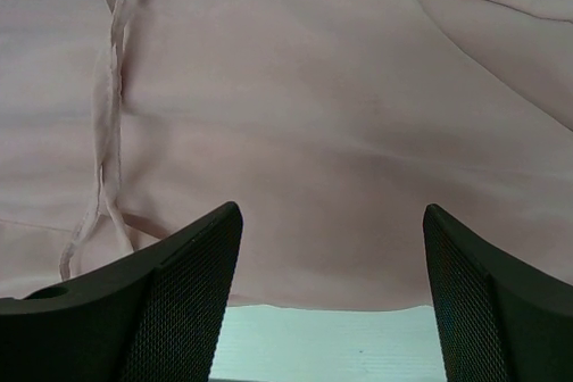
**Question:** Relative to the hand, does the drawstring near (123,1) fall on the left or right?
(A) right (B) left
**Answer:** (B) left

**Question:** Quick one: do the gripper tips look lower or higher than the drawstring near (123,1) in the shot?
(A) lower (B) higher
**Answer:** (A) lower

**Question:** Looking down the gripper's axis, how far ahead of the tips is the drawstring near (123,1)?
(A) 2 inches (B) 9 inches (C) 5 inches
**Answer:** (C) 5 inches

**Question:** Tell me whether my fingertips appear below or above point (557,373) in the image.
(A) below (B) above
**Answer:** (B) above

